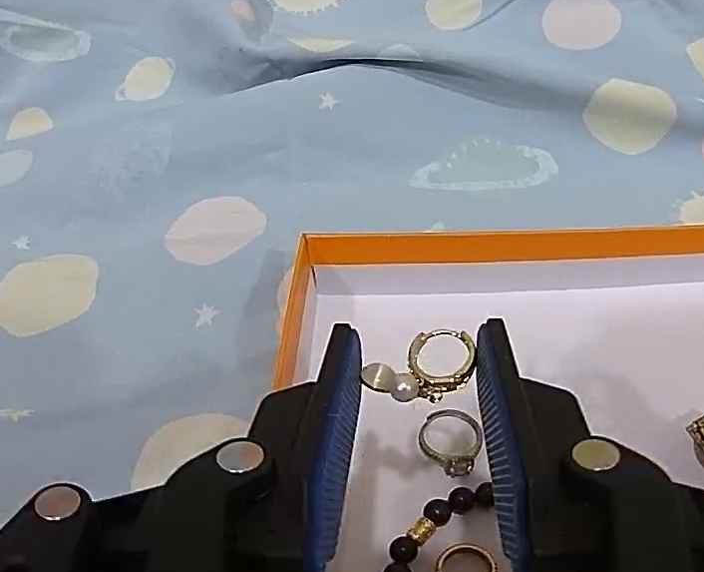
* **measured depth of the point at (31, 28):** 14.0 in
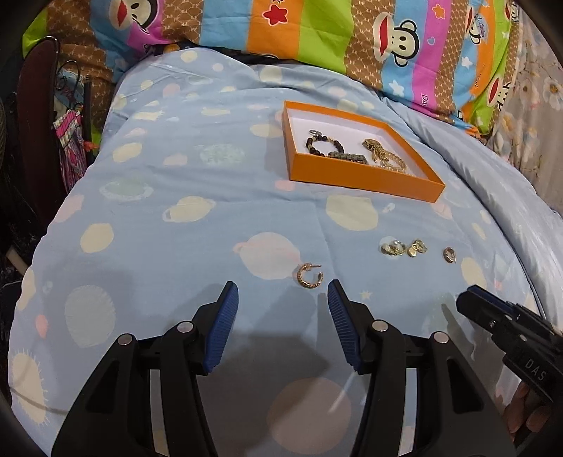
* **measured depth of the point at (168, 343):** 2.5 in
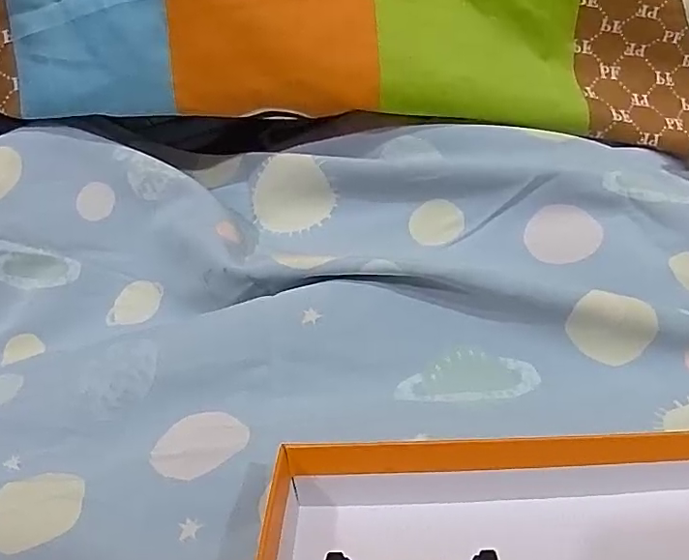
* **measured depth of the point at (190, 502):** 8.6 in
